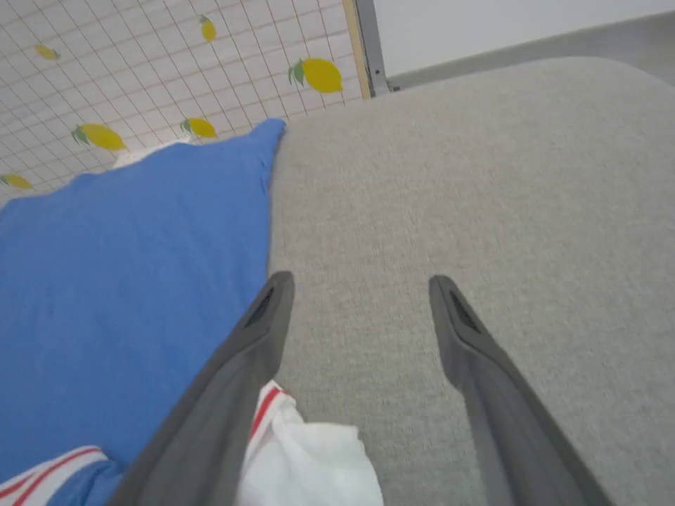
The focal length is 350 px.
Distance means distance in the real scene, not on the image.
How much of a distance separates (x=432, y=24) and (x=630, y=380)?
3.296ft

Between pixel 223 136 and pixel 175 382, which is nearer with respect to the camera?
pixel 175 382

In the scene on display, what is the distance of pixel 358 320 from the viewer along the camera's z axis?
7.63 inches

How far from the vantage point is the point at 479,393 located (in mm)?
71

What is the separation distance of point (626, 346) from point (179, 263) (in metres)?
0.28

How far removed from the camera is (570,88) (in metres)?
0.30

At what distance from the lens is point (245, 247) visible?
0.25m

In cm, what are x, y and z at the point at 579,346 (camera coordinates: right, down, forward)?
(11.6, 4.5, 16.0)

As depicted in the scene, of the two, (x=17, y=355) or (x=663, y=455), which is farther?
(x=17, y=355)

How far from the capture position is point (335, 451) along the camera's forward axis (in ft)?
0.51

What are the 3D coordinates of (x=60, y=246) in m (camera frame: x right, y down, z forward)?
(-0.253, -0.006, 0.318)

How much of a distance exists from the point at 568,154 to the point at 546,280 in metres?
0.12

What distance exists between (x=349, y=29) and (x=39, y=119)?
2.581 ft

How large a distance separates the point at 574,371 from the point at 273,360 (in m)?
0.14

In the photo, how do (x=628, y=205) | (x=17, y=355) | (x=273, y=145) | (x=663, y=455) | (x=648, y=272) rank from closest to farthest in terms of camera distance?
(x=663, y=455)
(x=648, y=272)
(x=628, y=205)
(x=17, y=355)
(x=273, y=145)

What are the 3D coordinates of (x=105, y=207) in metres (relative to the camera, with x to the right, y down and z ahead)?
(-0.228, -0.045, 0.344)

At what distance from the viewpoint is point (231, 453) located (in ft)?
0.22

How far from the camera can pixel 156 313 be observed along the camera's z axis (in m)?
0.23

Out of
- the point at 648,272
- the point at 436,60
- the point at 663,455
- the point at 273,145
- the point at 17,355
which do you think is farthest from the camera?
the point at 436,60

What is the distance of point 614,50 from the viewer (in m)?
0.95

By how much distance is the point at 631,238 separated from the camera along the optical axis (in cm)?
18.8

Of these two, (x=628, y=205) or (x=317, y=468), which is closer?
(x=317, y=468)

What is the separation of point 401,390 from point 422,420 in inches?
0.64
